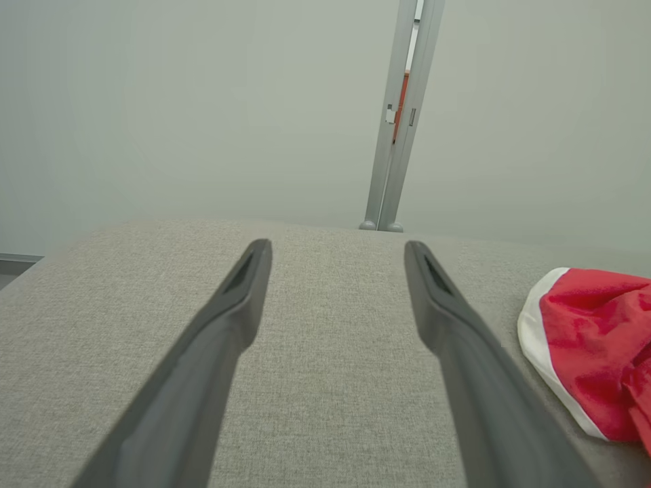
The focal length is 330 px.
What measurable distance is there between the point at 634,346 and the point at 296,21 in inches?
26.06

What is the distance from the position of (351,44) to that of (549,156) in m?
0.492

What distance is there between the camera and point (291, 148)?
705mm

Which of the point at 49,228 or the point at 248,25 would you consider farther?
the point at 49,228

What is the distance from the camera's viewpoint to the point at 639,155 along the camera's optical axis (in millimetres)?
710

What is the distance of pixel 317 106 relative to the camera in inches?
26.13

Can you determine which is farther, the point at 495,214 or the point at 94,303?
the point at 495,214

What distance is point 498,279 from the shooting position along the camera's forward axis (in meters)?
0.377

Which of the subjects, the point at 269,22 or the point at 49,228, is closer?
the point at 269,22

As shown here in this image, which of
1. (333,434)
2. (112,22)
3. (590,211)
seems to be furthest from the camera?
(590,211)

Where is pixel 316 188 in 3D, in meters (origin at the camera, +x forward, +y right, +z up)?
(0.749, -0.021, 0.128)

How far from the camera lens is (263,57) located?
619mm

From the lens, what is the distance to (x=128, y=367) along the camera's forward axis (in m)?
0.240

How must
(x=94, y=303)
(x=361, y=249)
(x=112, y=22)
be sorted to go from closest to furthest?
(x=94, y=303) → (x=361, y=249) → (x=112, y=22)

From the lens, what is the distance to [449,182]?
743 millimetres

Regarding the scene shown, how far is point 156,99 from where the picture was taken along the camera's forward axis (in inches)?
25.70

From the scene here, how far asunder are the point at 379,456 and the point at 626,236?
0.963m

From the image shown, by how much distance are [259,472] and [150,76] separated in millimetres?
706

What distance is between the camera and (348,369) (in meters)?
0.252

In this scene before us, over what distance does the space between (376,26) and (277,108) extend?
0.787 ft

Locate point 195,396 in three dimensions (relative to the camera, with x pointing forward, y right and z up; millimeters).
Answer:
(64, -25, -29)

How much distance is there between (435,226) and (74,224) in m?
0.867

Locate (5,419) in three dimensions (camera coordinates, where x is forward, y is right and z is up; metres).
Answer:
(0.201, -0.202, -0.111)
